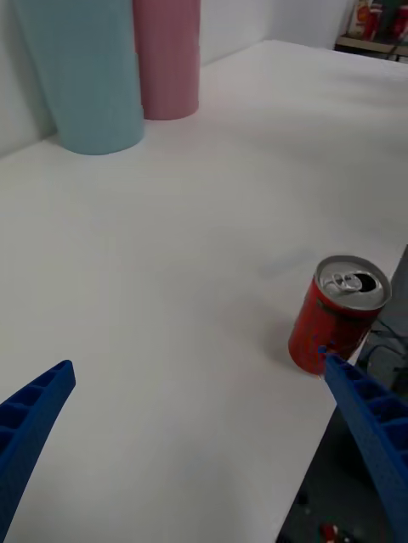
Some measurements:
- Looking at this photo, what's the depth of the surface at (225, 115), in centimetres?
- 67.1 cm from the camera.
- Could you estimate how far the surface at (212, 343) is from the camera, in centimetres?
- It's about 31.7 cm away.
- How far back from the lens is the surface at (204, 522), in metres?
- About 0.224 m.
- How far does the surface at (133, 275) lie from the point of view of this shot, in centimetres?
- The depth is 37.8 cm.
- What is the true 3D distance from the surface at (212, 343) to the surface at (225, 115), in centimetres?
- About 52.4 cm.
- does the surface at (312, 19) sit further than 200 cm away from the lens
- nope
